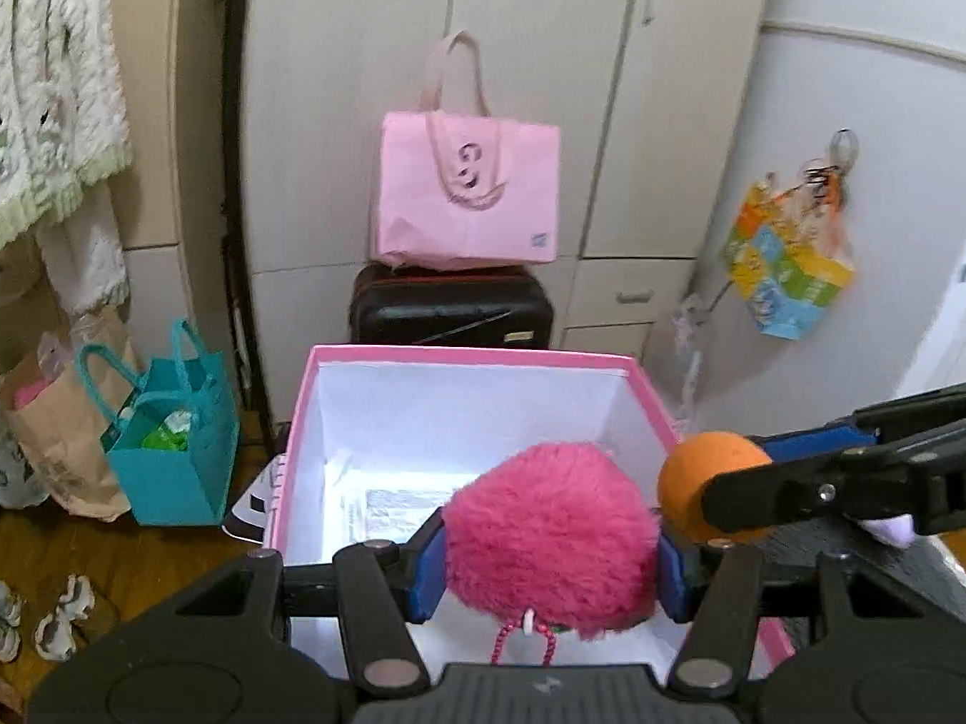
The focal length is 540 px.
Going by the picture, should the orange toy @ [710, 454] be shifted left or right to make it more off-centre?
Right.

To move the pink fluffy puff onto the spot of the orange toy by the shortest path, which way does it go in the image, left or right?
Right.

